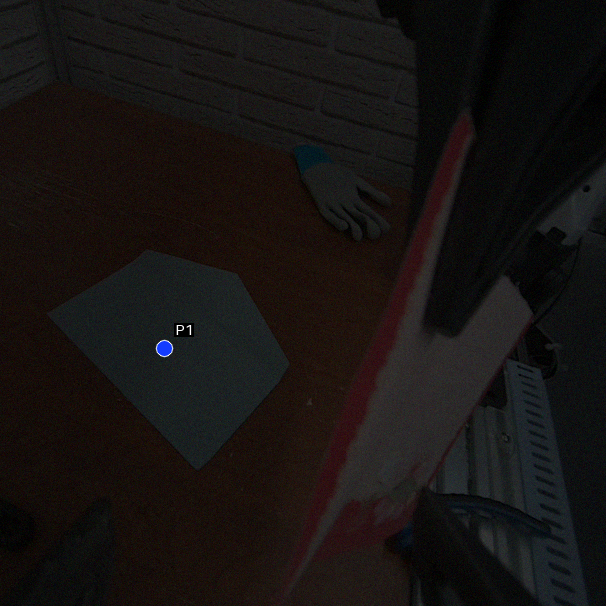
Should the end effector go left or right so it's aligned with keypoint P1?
left
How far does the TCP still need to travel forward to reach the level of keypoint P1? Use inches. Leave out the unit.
10.7
